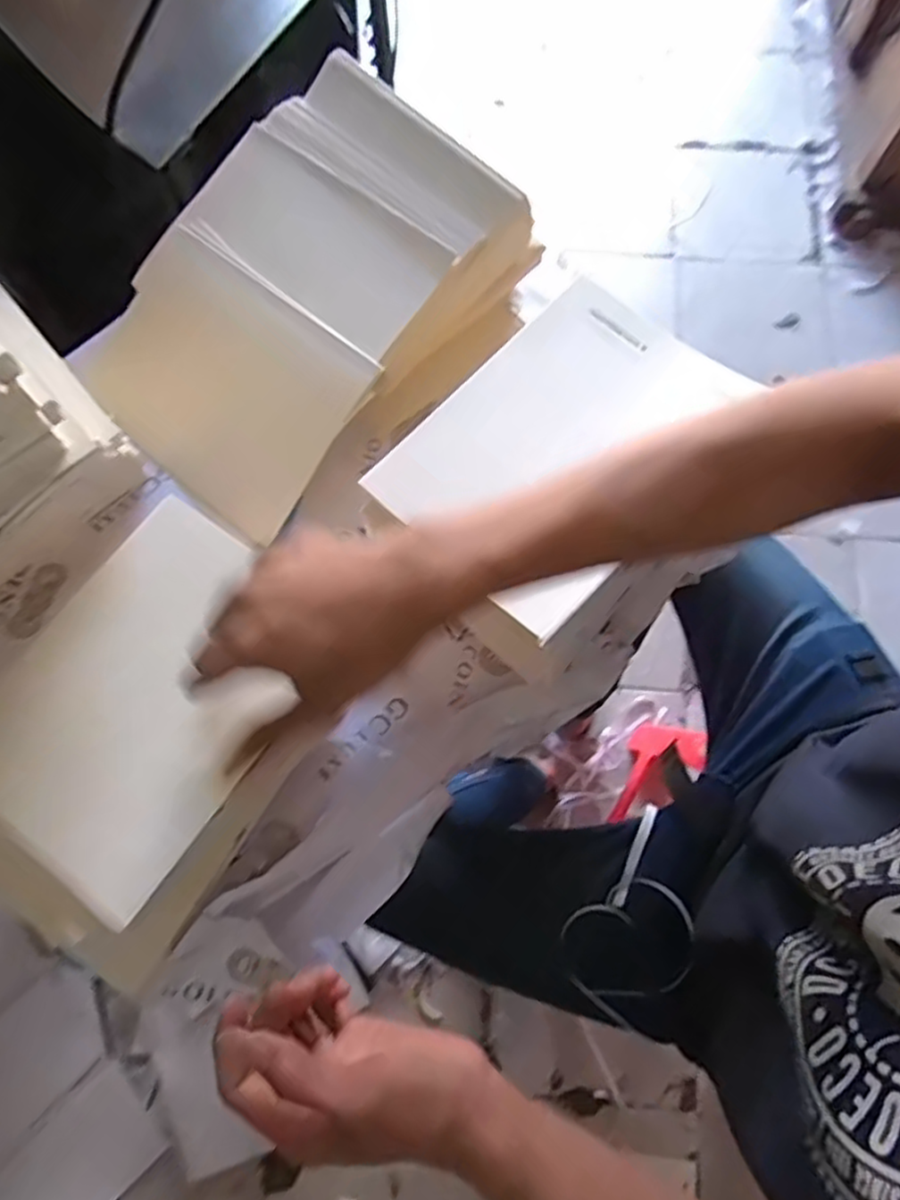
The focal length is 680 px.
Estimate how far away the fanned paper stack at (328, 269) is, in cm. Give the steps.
Endpoints: (447, 134), (144, 453)
True size ≈ 35.5 cm
Size in pixels = √((447 − 144)² + (453 − 134)²) = 440 px
Distance from the camera = focal length × true size / size in pixels = 680 × 35.5 / 440 = 54.9 cm
